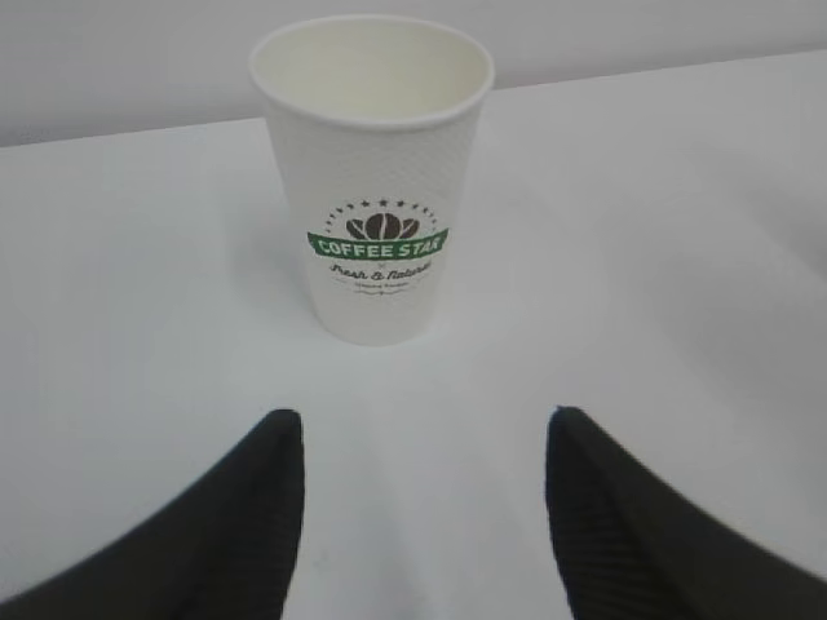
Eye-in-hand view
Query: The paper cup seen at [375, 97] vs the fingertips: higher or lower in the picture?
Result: higher
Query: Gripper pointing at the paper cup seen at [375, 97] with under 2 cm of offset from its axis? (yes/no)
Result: no
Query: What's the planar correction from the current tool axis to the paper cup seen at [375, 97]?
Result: left by 2.0 cm; up by 5.2 cm
